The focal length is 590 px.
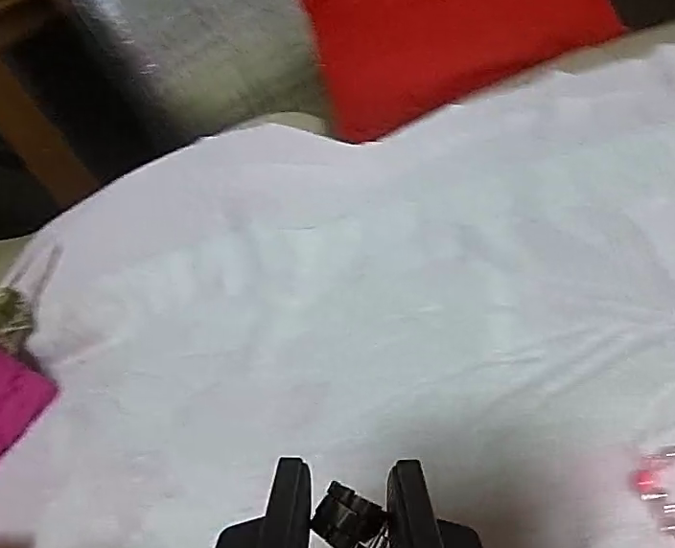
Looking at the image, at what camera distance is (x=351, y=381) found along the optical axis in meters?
0.36

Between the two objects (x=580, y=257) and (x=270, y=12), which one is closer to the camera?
(x=580, y=257)

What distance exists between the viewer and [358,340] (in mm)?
385

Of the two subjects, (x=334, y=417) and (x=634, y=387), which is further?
(x=334, y=417)

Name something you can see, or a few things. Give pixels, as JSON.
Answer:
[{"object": "metal watch band", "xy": [358, 533]}]

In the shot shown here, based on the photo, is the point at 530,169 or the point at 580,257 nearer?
the point at 580,257

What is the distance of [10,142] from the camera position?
918 millimetres

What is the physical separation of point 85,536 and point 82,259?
410mm

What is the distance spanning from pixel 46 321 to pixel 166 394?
1.085ft

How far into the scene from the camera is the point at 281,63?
3.278 ft

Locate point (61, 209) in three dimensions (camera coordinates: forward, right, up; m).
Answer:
(1.006, -0.508, 0.127)

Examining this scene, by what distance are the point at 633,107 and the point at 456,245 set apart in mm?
200

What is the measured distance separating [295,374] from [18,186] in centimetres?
85.5

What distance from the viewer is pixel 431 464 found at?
278 millimetres

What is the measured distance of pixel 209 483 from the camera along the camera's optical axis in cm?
35.4

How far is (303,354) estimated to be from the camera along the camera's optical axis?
0.40 metres

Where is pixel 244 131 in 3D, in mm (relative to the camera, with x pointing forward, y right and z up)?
(701, -112, 174)

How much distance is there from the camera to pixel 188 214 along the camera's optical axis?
2.094 ft
